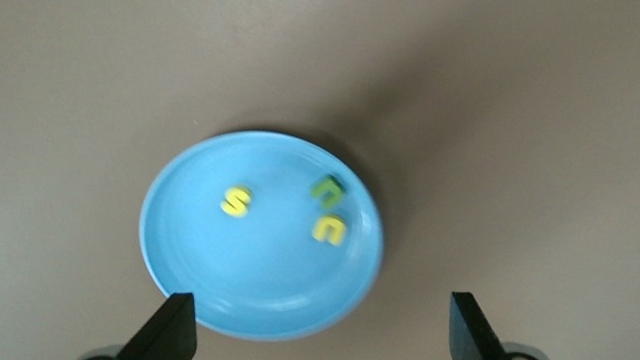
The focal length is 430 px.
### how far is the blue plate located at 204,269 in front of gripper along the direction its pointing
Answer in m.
0.208

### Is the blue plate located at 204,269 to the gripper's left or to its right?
left

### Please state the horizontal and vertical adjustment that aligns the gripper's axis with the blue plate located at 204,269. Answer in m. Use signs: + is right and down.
(-0.119, 0.071)

